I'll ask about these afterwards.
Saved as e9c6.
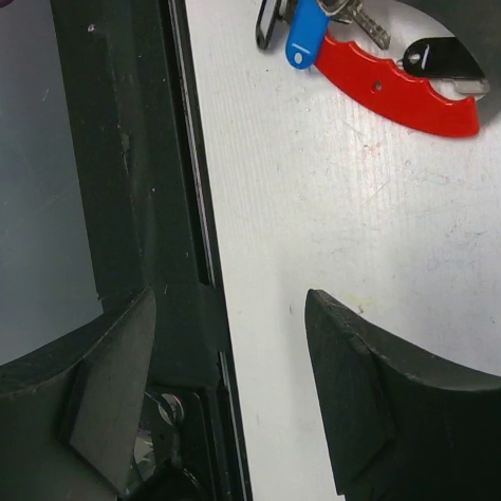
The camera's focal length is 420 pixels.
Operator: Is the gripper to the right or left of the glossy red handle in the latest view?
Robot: left
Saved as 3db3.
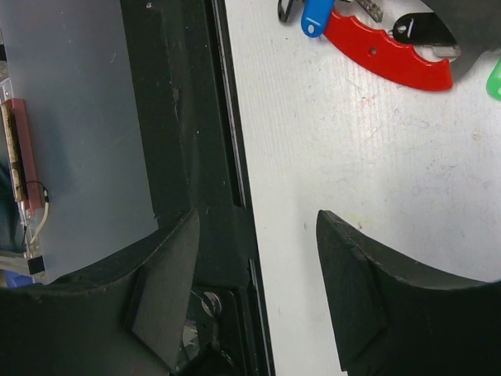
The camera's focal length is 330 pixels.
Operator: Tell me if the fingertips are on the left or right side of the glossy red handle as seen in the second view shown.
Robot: left
